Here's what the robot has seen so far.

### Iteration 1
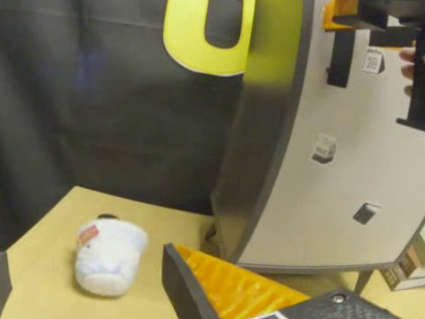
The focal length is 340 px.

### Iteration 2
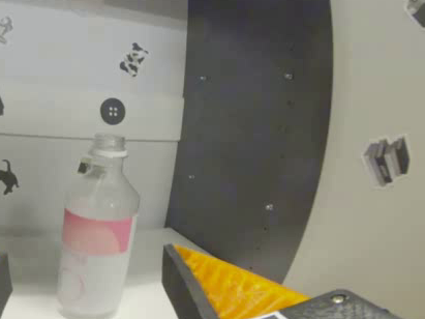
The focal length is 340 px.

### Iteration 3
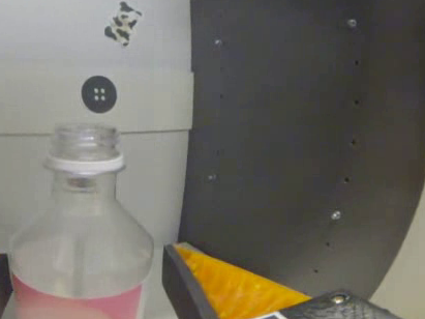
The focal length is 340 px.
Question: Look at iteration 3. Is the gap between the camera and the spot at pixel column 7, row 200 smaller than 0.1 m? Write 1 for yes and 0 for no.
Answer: 0

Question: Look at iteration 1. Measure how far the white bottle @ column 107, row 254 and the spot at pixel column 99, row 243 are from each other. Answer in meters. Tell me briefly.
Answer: Around 0.028 m.

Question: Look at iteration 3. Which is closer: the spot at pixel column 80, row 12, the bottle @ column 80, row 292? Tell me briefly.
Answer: The bottle @ column 80, row 292 is in front.

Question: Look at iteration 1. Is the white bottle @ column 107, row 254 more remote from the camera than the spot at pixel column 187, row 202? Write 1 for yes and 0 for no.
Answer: 0

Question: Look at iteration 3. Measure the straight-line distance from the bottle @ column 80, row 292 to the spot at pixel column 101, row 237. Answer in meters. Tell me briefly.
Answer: Best guess: 0.026 m.

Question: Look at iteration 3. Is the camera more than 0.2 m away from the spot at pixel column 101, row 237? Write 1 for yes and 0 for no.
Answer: 0

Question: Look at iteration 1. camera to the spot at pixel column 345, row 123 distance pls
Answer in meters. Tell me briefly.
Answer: It's about 0.458 m away.

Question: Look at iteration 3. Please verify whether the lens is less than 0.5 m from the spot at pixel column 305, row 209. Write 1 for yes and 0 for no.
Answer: 1

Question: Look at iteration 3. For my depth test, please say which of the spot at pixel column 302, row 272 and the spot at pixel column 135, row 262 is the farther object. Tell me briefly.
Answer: The spot at pixel column 302, row 272, I'd say.

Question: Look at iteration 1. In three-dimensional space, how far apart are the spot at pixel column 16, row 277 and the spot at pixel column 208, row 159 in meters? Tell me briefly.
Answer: roughly 0.628 m

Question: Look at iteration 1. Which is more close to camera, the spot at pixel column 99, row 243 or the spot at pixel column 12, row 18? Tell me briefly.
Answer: The spot at pixel column 99, row 243 sits closer.

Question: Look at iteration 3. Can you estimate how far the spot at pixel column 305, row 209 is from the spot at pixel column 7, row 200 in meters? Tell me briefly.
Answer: Estimated: 0.281 m.

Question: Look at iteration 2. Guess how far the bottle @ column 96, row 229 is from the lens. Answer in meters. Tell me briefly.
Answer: Roughly 0.239 m from the viewpoint.

